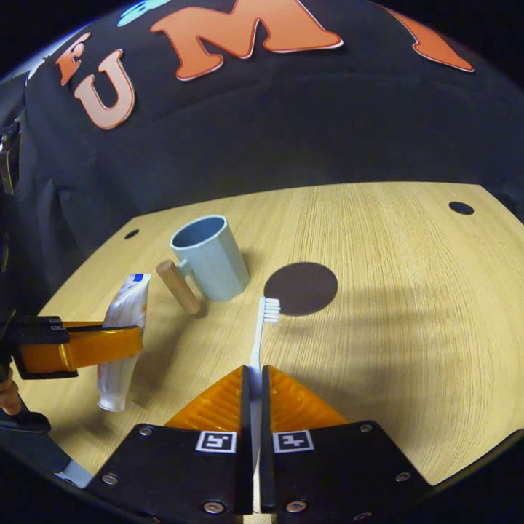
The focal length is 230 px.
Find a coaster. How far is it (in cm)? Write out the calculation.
Pixel: (302, 288)
Edge pixels: (264, 289), (337, 289)
Size in pixels = 337 − 264 = 73 px
True size ≈ 9.1 cm
Distance = focal length × true size ÷ size in pixels = 230 × 9.1 ÷ 73 = 28.7 cm
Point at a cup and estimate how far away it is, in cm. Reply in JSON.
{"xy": [211, 256], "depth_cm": 25.5}
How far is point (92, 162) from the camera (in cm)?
56.8
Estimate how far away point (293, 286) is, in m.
0.290
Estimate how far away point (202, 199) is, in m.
0.609
